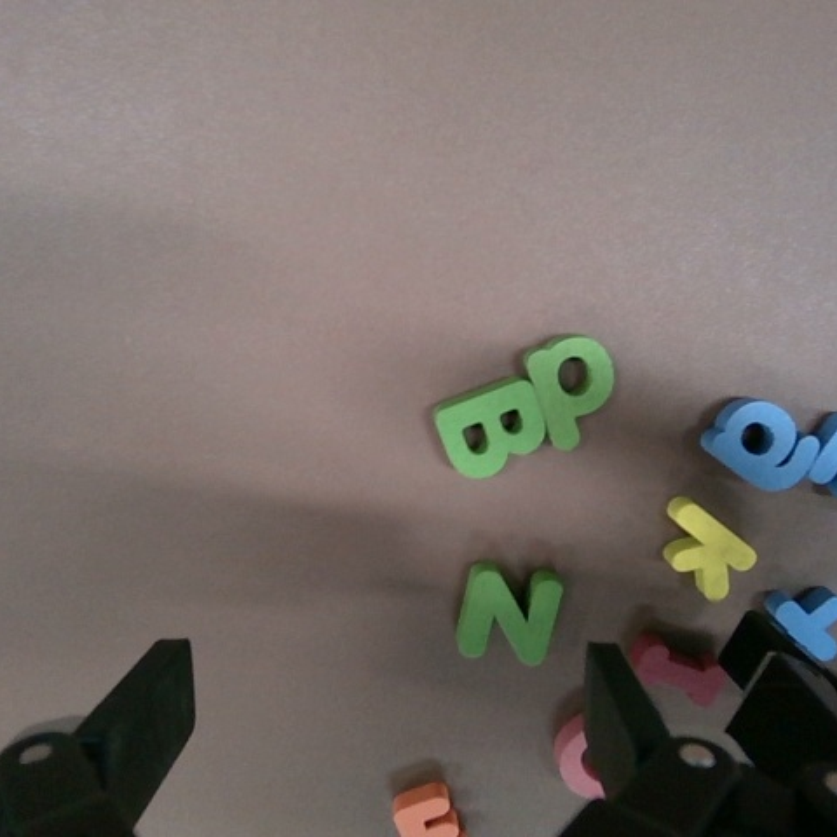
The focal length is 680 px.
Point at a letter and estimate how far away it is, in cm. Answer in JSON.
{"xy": [776, 462], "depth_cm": 21.2}
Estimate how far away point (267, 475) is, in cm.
21.0
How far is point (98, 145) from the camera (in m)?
0.184
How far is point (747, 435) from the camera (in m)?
0.217
